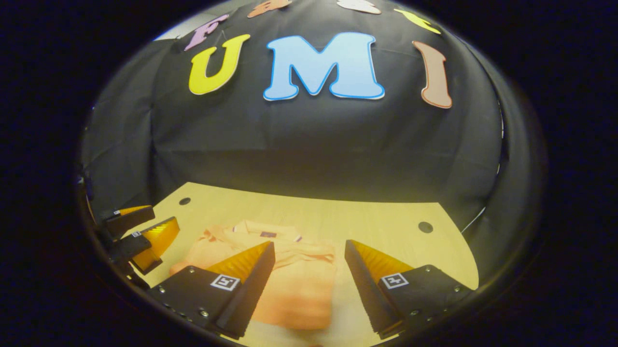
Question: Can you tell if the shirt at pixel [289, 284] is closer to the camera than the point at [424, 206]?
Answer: Yes

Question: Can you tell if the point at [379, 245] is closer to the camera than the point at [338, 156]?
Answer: Yes

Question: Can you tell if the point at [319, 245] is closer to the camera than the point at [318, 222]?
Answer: Yes

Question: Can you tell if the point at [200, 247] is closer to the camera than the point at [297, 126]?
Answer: Yes

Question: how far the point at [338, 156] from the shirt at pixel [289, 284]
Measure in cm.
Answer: 39cm

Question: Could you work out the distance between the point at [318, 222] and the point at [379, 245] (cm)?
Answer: 17cm

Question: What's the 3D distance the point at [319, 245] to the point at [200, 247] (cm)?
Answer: 30cm

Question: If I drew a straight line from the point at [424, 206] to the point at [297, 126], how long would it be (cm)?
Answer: 51cm

